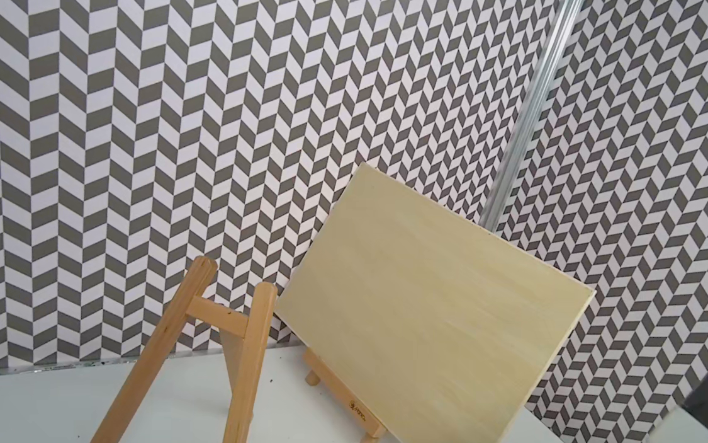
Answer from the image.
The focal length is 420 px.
Could you estimate how far the spot at pixel <173, 268> is from the camera? Tell me briefly. -> 61.6 centimetres from the camera.
how far away is the spot at pixel <275, 207> from the camera in this shot
Answer in a sentence. -> I'd say 67.3 centimetres.
Tell me which of the spot at pixel <189, 377> and the spot at pixel <628, 244> sits nearer to the lens. Answer in a sentence. -> The spot at pixel <189, 377> is in front.
From where the camera sits, does the spot at pixel <651, 344> lie nearer than the spot at pixel <421, 407>? (Y/N) -> N.
What's the 3D distance the spot at pixel <651, 344> to the spot at pixel <540, 217>? Answer in a sentence. -> My estimate is 30.8 centimetres.
How far is the spot at pixel <540, 217> from where the picture was taken? Answer in a sentence. -> The depth is 89.7 centimetres.
What's the 3D distance the spot at pixel <421, 407> to the spot at pixel <173, 268>? Answer in a sentence. -> It comes to 39.2 centimetres.
